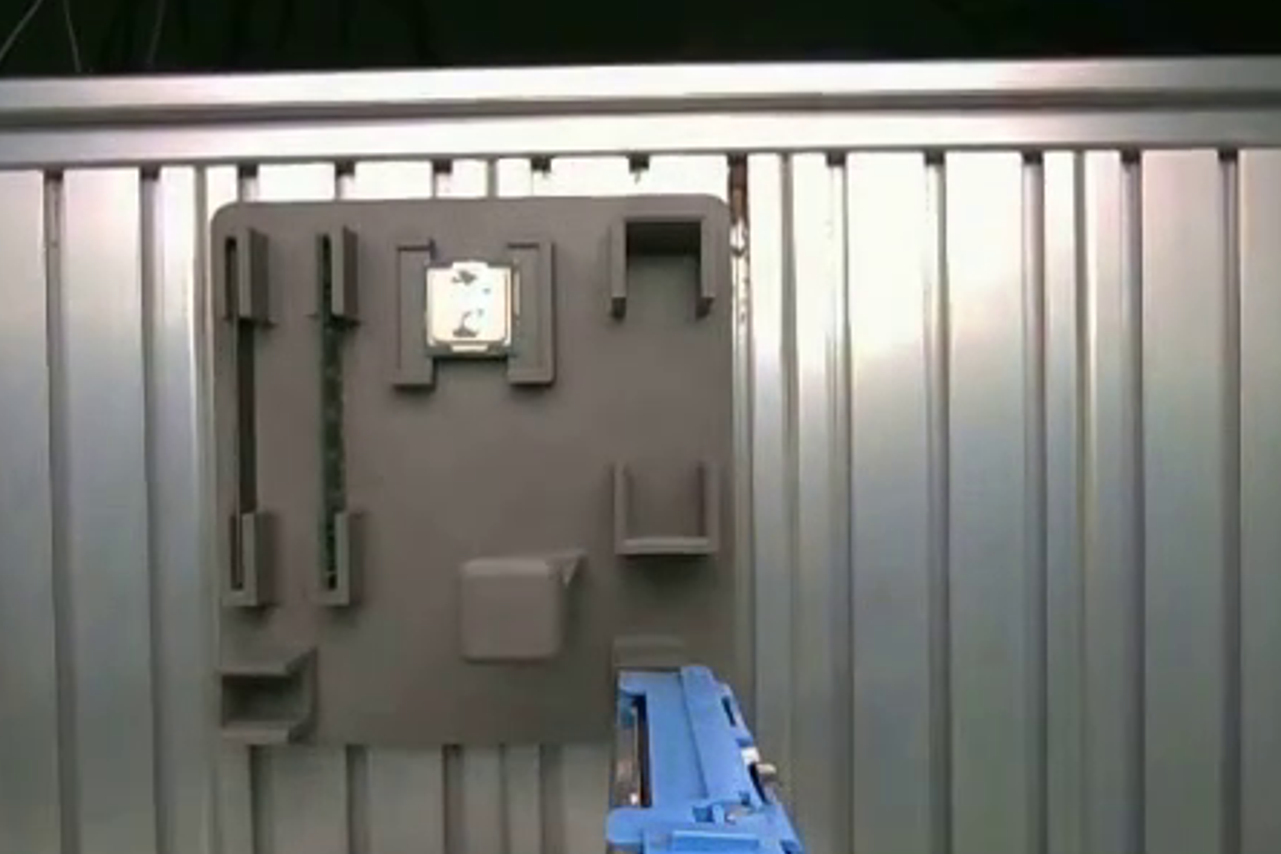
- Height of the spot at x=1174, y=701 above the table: 0 cm
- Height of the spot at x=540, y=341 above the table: 2 cm
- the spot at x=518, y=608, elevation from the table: 15 cm
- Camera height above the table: 46 cm
